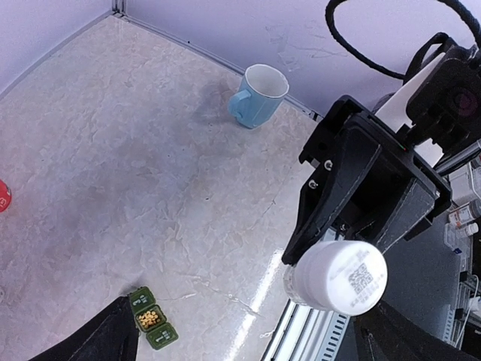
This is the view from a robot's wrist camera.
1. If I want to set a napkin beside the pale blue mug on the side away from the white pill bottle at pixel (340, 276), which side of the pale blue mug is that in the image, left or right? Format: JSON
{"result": "left"}
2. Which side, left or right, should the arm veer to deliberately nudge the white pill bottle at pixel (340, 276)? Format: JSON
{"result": "right"}
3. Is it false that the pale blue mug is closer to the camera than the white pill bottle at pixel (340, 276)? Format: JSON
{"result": "yes"}
